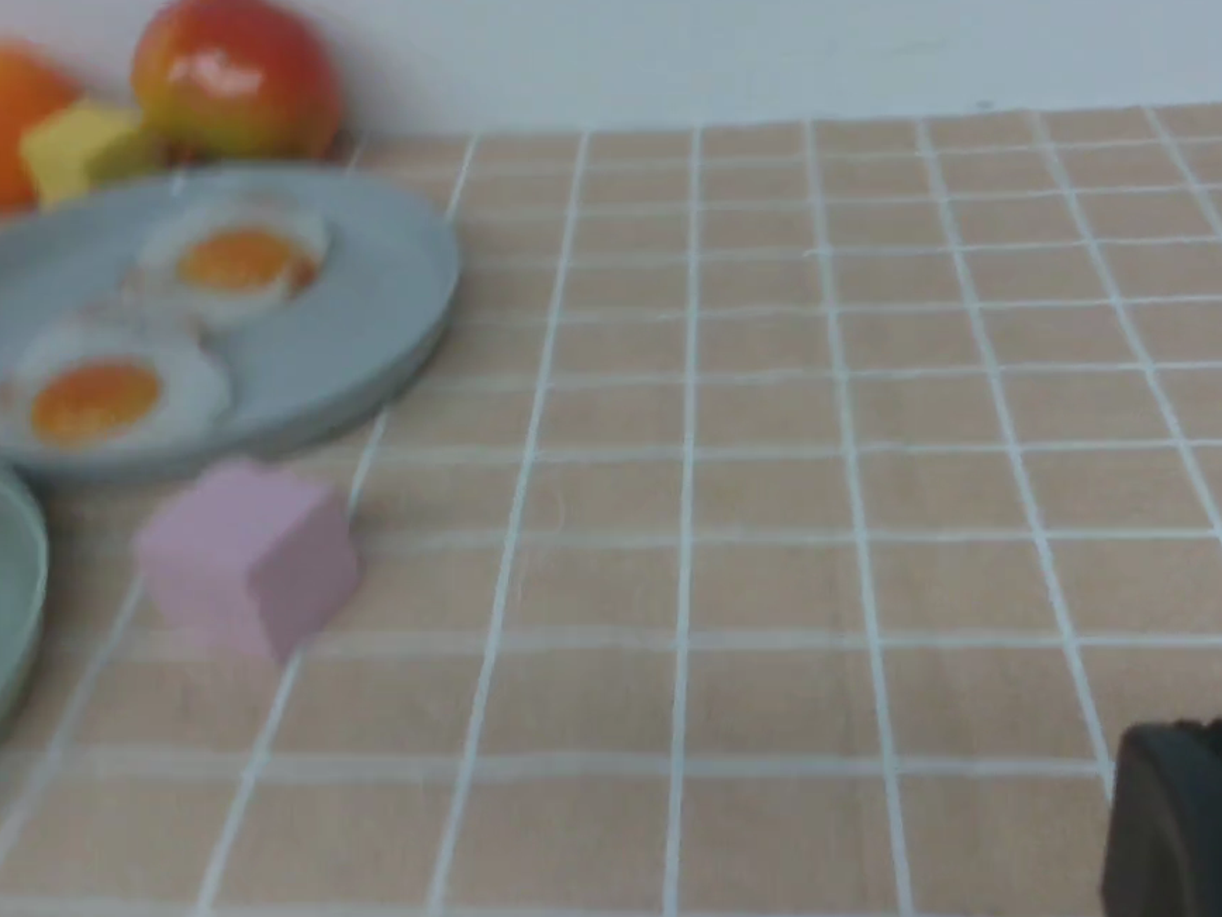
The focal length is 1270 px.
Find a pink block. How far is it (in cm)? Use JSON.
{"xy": [245, 550], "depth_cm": 30.0}
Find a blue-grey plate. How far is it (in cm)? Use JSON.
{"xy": [325, 357], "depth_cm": 42.0}
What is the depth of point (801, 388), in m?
0.402
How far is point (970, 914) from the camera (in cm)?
25.7
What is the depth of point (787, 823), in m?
0.275
